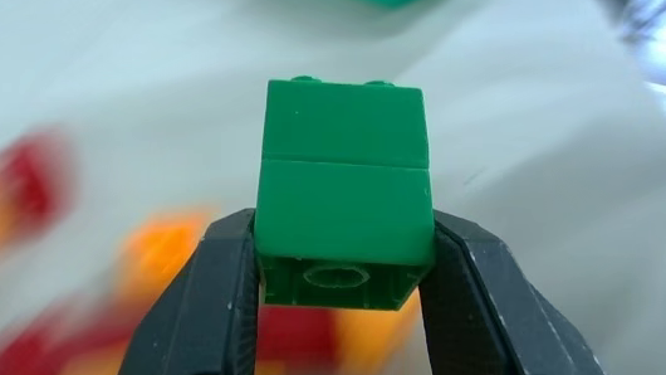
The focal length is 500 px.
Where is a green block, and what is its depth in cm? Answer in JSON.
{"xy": [342, 191], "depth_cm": 9.4}
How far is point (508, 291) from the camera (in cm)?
6.9
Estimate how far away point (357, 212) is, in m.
0.09
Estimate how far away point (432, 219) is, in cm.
9.1
